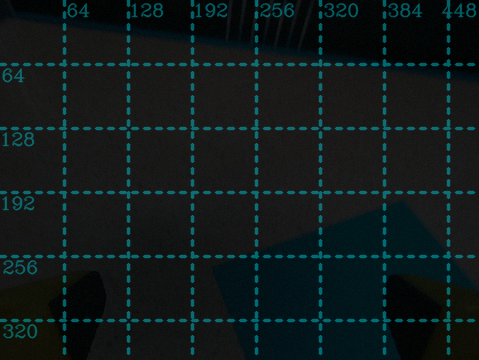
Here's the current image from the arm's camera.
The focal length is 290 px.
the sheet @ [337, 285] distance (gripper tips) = 14 centimeters.
